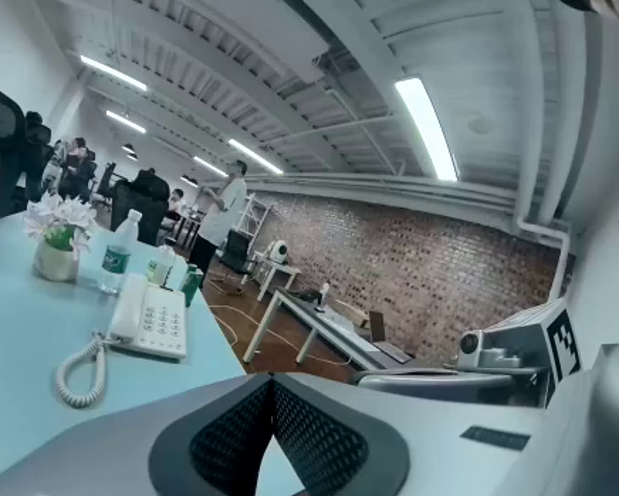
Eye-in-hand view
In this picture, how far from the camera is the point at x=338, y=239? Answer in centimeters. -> 378.6 centimeters, roughly.
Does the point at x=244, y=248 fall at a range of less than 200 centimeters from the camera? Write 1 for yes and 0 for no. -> 0
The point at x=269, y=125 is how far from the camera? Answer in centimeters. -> Roughly 366.2 centimeters.
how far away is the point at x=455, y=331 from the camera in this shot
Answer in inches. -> The camera is 89.8 inches from the point at x=455, y=331.
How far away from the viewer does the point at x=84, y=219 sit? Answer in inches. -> Roughly 12.9 inches from the viewpoint.
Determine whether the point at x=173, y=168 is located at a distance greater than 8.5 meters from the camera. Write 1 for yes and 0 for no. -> 0
